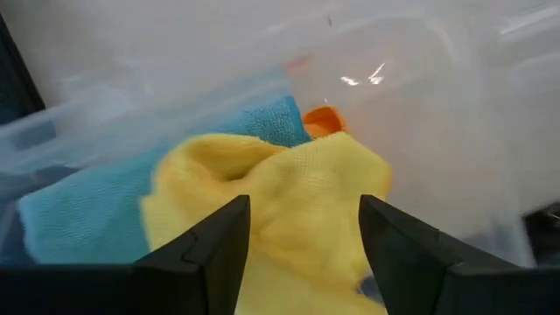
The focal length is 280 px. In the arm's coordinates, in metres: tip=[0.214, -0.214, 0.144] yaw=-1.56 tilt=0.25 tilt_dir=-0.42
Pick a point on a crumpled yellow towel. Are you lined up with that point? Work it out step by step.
Crumpled yellow towel: pixel (290, 218)
Spot straight below the gripper: (296, 190)
Offset right in the picture ≈ -0.004 m
Offset up in the picture ≈ -0.013 m
Picture right, in the arm's axes = (cos(yaw), sin(yaw)) = (cos(-1.56), sin(-1.56)) = (0.011, -1.000)
Picture up, in the arm's axes = (-sin(yaw), cos(yaw)) = (1.000, 0.011)
Move = offset right × picture right + offset up × picture up = -0.004 × (0.011, -1.000) + (-0.013) × (1.000, 0.011) = (-0.013, 0.004) m
Goal = tip + move = (0.214, -0.214) + (-0.013, 0.004) = (0.201, -0.210) m
Distance to move = √((-0.013)² + 0.004²) = 0.014 m
Lined up (within 0.02 m)? 0.014 < 0.02, so yes
